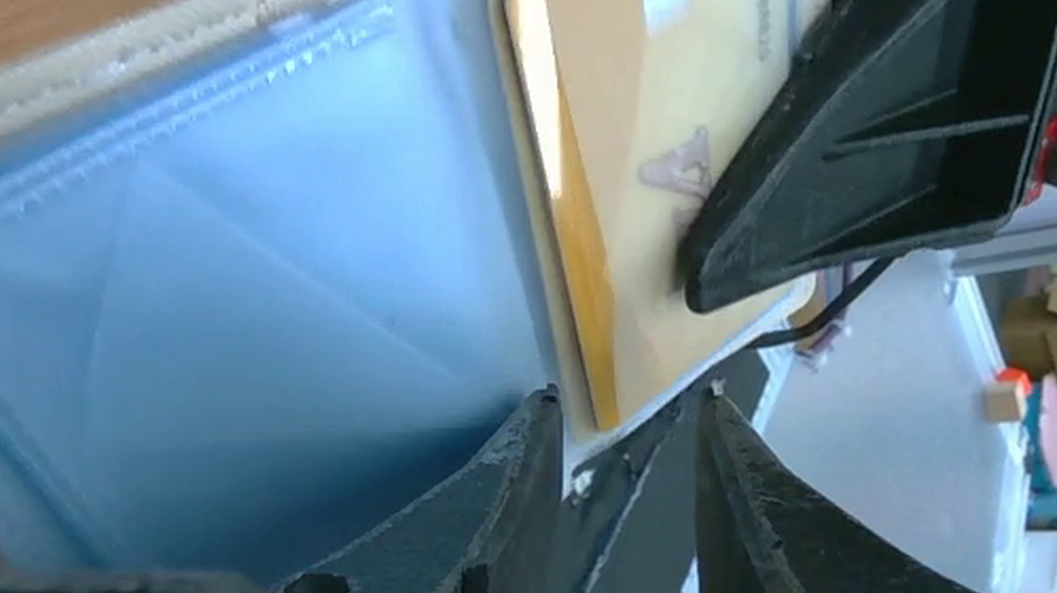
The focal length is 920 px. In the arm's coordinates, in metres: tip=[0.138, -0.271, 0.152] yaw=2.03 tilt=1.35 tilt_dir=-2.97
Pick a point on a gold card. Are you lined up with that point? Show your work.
Gold card: pixel (649, 26)
Where the gripper would land, going straight down: (180, 472)
Error right in the image ≈ -0.025 m (as if seen from straight overhead; perspective puts the point's pixel right of the landing spot)
Error up in the image ≈ 0.049 m
Image right, in the arm's axes = (cos(yaw), sin(yaw)) = (cos(2.03), sin(2.03)) = (-0.443, 0.896)
Image up, in the arm's axes = (-sin(yaw), cos(yaw)) = (-0.896, -0.443)
Move = error right × image right + error up × image up = -0.025 × (-0.443, 0.896) + 0.049 × (-0.896, -0.443) = (-0.033, -0.044) m
Goal = tip + move = (0.138, -0.271) + (-0.033, -0.044) = (0.105, -0.315) m
Distance to move = √((-0.033)² + (-0.044)²) = 0.055 m
Lined up (within 0.02 m)? 0.055 ≥ 0.02, so no
